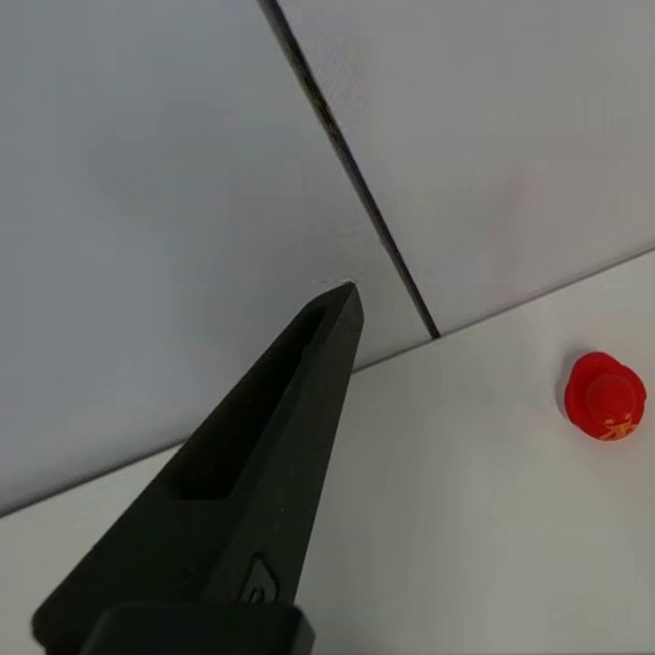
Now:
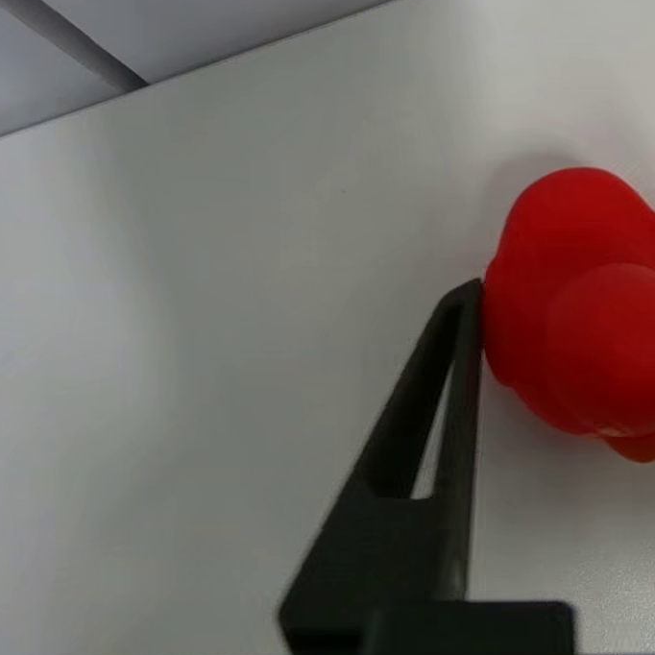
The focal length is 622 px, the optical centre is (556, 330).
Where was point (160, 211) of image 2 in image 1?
[449, 382]
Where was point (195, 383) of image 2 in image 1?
[465, 442]
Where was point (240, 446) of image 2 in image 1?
[483, 464]
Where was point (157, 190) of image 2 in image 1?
[447, 374]
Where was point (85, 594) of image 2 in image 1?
[428, 523]
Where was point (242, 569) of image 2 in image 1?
[487, 510]
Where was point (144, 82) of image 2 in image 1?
[438, 336]
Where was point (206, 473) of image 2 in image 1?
[471, 475]
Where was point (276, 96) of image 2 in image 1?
[489, 338]
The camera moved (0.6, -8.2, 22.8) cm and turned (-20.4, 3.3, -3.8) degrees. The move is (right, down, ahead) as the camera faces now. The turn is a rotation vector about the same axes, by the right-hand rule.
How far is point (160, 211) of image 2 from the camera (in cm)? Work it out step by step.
In image 1: (449, 382)
Lens distortion: small
Without the rotation = (449, 382) rotated by (20.4, -3.3, 3.8) degrees = (411, 146)
Shift in x = 411 - 160 = 251 px
Pixels from centre = 411 - 556 = -145 px
Depth = (focal length * move right - pixels from centre * move ahead) / shift = (622 * 0.6 - (-145) * 22.8) / 251 = (373.2 - (-3306)) / 251 = 3679.2 / 251 = 14.7 cm
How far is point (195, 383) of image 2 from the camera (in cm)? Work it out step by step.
In image 1: (465, 442)
Lens distortion: small
Without the rotation = (465, 442) rotated by (20.4, -3.3, 3.8) degrees = (428, 211)
Shift in x = 428 - 195 = 233 px
Pixels from centre = 428 - 556 = -128 px
Depth = (focal length * move right - pixels from centre * move ahead) / shift = (622 * 0.6 - (-128) * 22.8) / 233 = (373.2 - (-2918.4)) / 233 = 3291.6 / 233 = 14.1 cm
